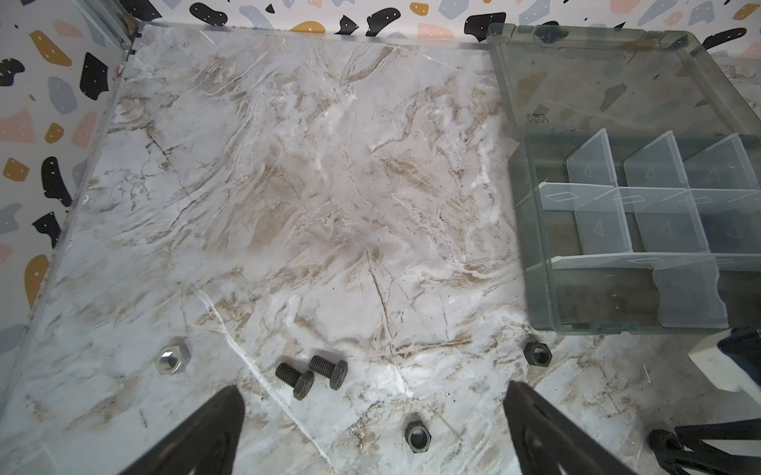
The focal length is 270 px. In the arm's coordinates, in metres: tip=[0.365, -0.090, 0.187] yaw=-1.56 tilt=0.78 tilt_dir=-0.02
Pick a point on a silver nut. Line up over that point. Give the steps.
Silver nut: pixel (173, 358)
Spot straight below the gripper: (367, 365)
Error right in the image ≈ -0.191 m
Error up in the image ≈ 0.007 m
Image right, in the arm's axes = (cos(yaw), sin(yaw)) = (cos(-1.56), sin(-1.56)) = (0.011, -1.000)
Image up, in the arm's axes = (-sin(yaw), cos(yaw)) = (1.000, 0.011)
Move = error right * image right + error up * image up = -0.191 * (0.011, -1.000) + 0.007 * (1.000, 0.011) = (0.005, 0.191) m
New position = tip + move = (0.365, -0.090) + (0.005, 0.191) = (0.370, 0.101) m
Length of the move = sqrt(0.005^2 + 0.191^2) = 0.191 m
Lined up before moving (within 0.02 m)? 0.191 >= 0.02, so no
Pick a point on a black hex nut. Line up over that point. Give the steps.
Black hex nut: pixel (537, 353)
Spot straight below the gripper: (367, 365)
Error right in the image ≈ 0.171 m
Error up in the image ≈ 0.009 m
Image right, in the arm's axes = (cos(yaw), sin(yaw)) = (cos(-1.56), sin(-1.56)) = (0.011, -1.000)
Image up, in the arm's axes = (-sin(yaw), cos(yaw)) = (1.000, 0.011)
Move = error right * image right + error up * image up = 0.171 * (0.011, -1.000) + 0.009 * (1.000, 0.011) = (0.011, -0.171) m
New position = tip + move = (0.365, -0.090) + (0.011, -0.171) = (0.376, -0.261) m
Length of the move = sqrt(0.011^2 + (-0.171)^2) = 0.171 m
Lined up before moving (within 0.02 m)? 0.171 >= 0.02, so no
